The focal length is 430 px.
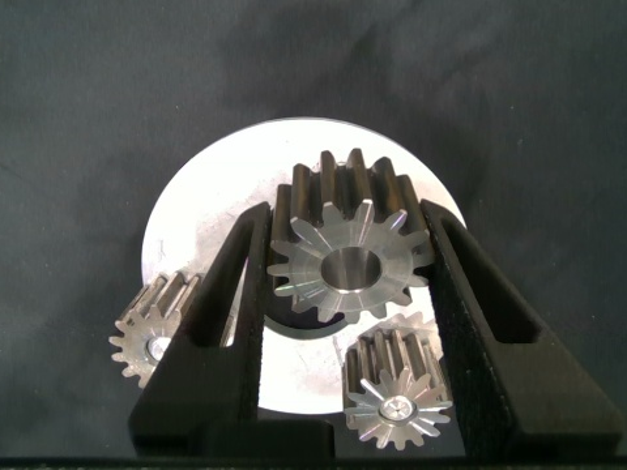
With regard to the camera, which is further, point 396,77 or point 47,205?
point 47,205

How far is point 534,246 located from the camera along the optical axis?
0.565ft

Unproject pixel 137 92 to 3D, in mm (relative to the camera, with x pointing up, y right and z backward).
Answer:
(53, -65, -154)

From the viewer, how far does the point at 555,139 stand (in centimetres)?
15.6

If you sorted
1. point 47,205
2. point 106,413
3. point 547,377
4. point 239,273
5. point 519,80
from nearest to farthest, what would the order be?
point 547,377
point 239,273
point 519,80
point 47,205
point 106,413

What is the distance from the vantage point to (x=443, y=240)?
10.0 centimetres

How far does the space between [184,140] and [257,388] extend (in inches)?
4.26

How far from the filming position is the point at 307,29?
145mm

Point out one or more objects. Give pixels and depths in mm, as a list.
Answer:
- white disc [207,214]: 166 mm
- larger gear [345,266]: 111 mm

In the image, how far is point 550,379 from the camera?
0.070 m

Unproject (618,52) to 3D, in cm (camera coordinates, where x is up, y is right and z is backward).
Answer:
(6.2, 10.3, -14.5)

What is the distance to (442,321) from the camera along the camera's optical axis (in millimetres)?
99

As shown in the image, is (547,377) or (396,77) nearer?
(547,377)

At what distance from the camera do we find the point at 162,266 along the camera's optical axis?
173mm

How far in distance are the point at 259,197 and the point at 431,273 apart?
0.081m

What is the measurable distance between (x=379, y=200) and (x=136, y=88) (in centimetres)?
10.5

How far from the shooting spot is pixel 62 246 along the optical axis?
0.588 feet

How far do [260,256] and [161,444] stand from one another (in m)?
0.046
